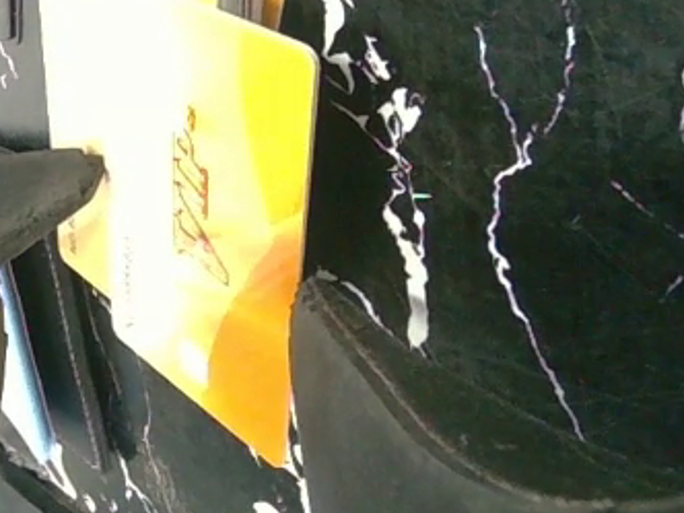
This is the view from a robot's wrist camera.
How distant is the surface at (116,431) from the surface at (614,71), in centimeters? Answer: 19.5
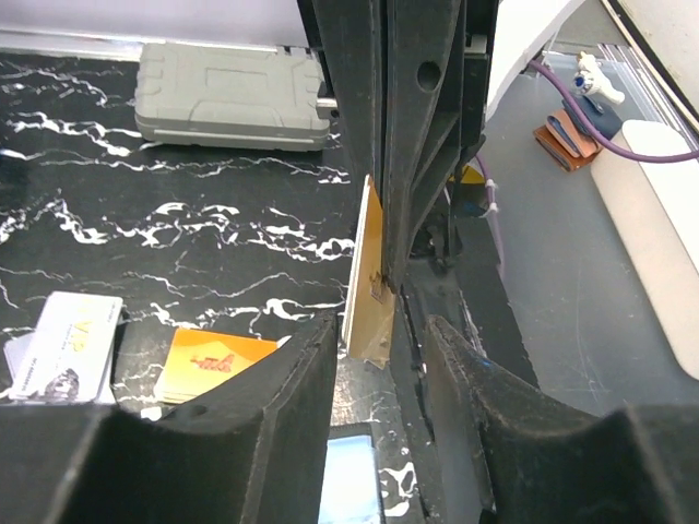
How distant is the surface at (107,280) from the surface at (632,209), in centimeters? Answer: 60.0
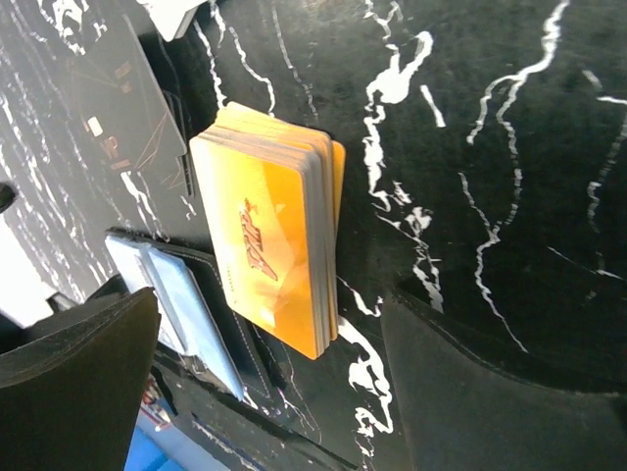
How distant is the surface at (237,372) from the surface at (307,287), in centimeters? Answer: 12.7
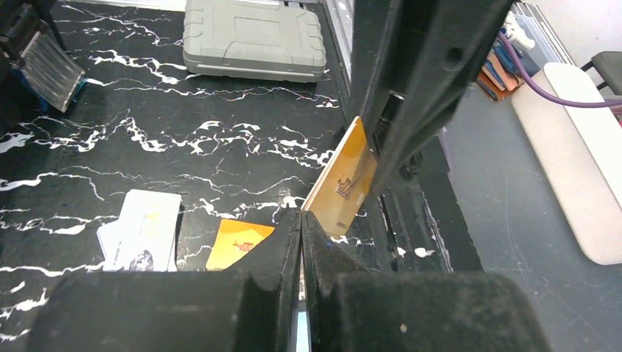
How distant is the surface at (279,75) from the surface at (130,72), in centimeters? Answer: 20.4
